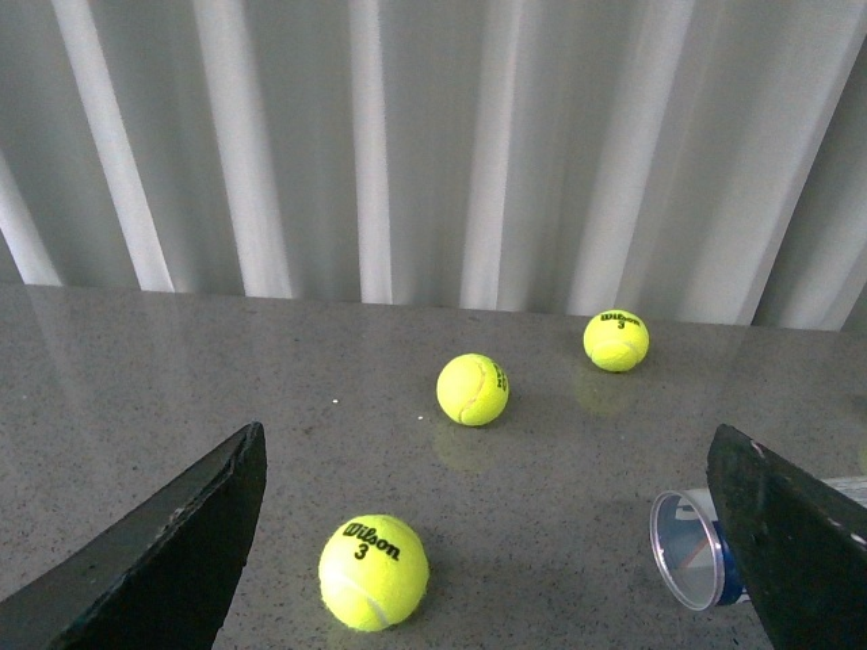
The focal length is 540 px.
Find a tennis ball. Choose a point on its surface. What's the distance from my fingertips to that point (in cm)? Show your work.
Where the fingertips would meet: at (480, 447), depth ≈ 10.2 cm
Tennis ball: at (374, 572), depth ≈ 31.1 cm
Forward = object depth - fingertip depth = 31.1 - 10.2 = 20.9 cm
Right of the fingertips ≈ -4.2 cm
Down from the fingertips ≈ 11.7 cm
Distance = √(forward² + right² + down²) = √(20.9² + (-4.2)² + 11.7²) = 24.3 cm
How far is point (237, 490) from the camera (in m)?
0.086
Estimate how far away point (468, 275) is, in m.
0.689
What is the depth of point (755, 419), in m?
0.544
